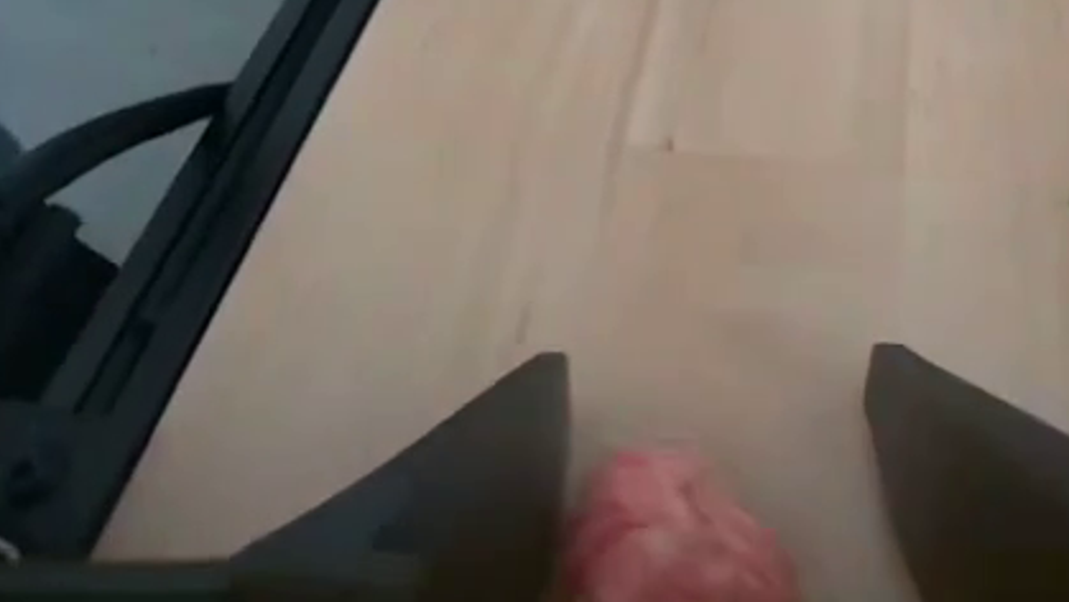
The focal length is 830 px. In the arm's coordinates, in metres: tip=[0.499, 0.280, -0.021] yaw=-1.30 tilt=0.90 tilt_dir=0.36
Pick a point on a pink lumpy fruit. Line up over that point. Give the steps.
Pink lumpy fruit: pixel (672, 562)
Where the gripper would land: (730, 376)
Error right in the image ≈ -0.006 m
Error up in the image ≈ -0.025 m
Image right, in the arm's axes = (cos(yaw), sin(yaw)) = (cos(-1.30), sin(-1.30)) = (0.267, -0.964)
Image up, in the arm's axes = (-sin(yaw), cos(yaw)) = (0.964, 0.267)
Move = error right × image right + error up × image up = -0.006 × (0.267, -0.964) + (-0.025) × (0.964, 0.267) = (-0.026, -0.001) m
Target = tip + move = (0.499, 0.280) + (-0.026, -0.001) = (0.473, 0.279) m
Distance to move = √((-0.026)² + (-0.001)²) = 0.026 m
Lined up before the move (within 0.02 m)? 0.026 ≥ 0.02, so no
